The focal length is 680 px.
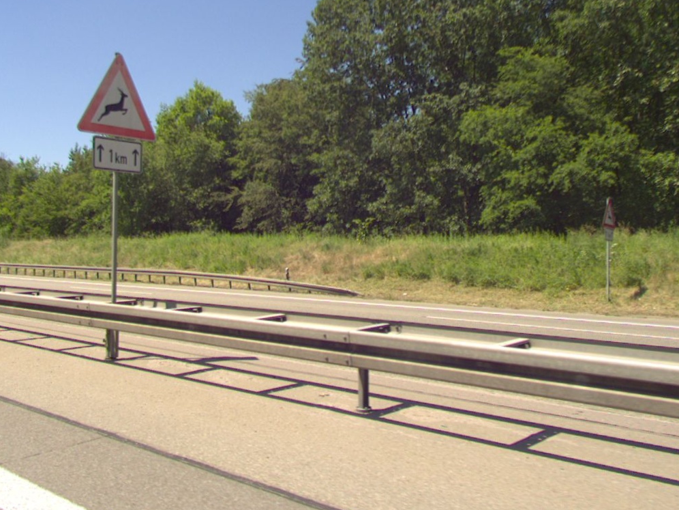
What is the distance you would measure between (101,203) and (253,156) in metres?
14.6

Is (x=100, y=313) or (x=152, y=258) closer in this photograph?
(x=100, y=313)

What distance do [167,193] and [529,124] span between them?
33.8m

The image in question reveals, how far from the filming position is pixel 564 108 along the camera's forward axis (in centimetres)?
3533

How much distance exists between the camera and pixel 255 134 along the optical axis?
57.6 m

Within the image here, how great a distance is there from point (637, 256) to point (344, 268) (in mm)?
12884

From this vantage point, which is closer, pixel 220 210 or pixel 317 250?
pixel 317 250

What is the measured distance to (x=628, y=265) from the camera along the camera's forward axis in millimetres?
24973

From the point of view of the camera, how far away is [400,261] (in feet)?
100

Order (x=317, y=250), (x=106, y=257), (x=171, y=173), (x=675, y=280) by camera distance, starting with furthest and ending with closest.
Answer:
(x=171, y=173)
(x=106, y=257)
(x=317, y=250)
(x=675, y=280)

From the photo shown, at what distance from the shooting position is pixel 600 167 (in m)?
32.7

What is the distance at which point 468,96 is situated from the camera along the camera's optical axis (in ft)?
129

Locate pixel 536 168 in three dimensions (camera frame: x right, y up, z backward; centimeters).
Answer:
(953, 412, -3373)

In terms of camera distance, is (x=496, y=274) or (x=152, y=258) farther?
(x=152, y=258)

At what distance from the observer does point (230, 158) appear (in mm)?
61730

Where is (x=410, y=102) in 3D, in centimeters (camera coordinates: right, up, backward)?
(425, 902, -4139)

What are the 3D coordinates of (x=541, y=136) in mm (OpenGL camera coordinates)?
(9726, 5569, -33544)

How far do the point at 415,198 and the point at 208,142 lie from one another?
865 inches

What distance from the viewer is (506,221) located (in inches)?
1380

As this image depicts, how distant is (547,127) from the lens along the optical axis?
111ft

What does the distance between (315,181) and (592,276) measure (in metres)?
32.1

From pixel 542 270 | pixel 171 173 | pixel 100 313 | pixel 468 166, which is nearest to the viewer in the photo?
pixel 100 313

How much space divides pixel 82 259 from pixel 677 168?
37.0 meters
